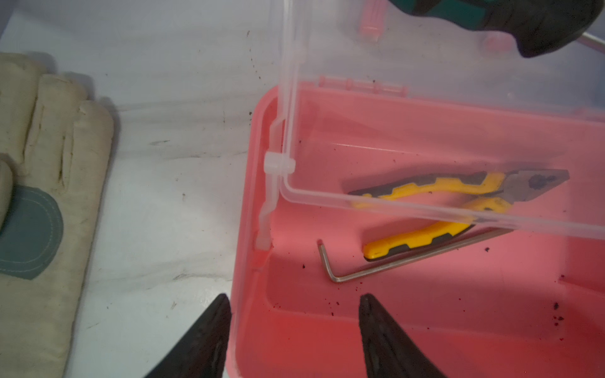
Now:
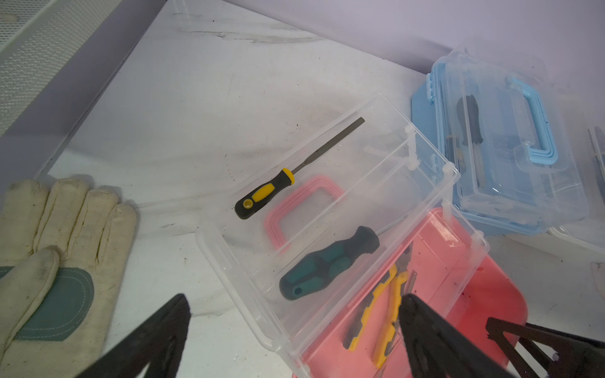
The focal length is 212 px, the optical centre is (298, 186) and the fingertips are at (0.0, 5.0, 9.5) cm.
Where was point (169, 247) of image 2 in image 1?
[162, 175]
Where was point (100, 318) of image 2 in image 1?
[73, 260]
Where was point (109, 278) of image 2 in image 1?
[79, 209]
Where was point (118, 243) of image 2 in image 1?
[87, 160]
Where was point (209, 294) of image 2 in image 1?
[216, 249]
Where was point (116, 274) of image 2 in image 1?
[88, 205]
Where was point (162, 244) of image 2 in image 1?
[151, 170]
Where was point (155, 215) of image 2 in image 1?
[141, 124]
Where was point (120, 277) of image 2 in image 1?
[95, 209]
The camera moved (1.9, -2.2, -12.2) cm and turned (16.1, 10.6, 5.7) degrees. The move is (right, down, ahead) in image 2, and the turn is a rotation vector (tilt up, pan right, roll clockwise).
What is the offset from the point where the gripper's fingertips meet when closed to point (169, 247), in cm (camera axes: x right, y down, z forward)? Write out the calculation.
Match in image 1: (162, 175)
Lens distortion: small
Corrected for the turn = (162, 175) rotated by (-16.1, -10.6, -5.7) degrees = (94, 257)
Shift in x = 94 − 169 = -75 px
Pixels from centre = 94 − 298 = -204 px
Depth = (focal length × move right − pixels from centre × move ahead) ÷ shift = (212 × 1.9 − (-204) × (-12.2)) ÷ (-75) = (402.8 − 2488.8) ÷ (-75) = -2086 ÷ (-75) = 27.8 cm
Right of the camera ≈ -16.8 cm
Down from the camera ≈ 7.6 cm
Offset = (right, down, depth) − fingertips = (-16.8, 7.6, 27.8) − (0.0, 5.0, 9.5) = (-16.8, 2.6, 18.3) cm
Between the fingers? no
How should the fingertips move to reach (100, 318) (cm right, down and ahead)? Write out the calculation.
Match in image 1: (73, 260)
Lens distortion: small
Corrected for the turn = (73, 260) rotated by (-16.1, -10.6, -5.7) degrees = (-85, 415)
Shift in x = -85 − 100 = -185 px
Pixels from centre = -85 − 298 = -383 px
Depth = (focal length × move right − pixels from centre × move ahead) ÷ shift = (212 × 1.9 − (-383) × (-12.2)) ÷ (-185) = (402.8 − 4672.6) ÷ (-185) = -4269.8 ÷ (-185) = 23.1 cm
Right of the camera ≈ -21.6 cm
Down from the camera ≈ 13.6 cm
Offset = (right, down, depth) − fingertips = (-21.6, 13.6, 23.1) − (0.0, 5.0, 9.5) = (-21.6, 8.6, 13.6) cm
Between the fingers? no
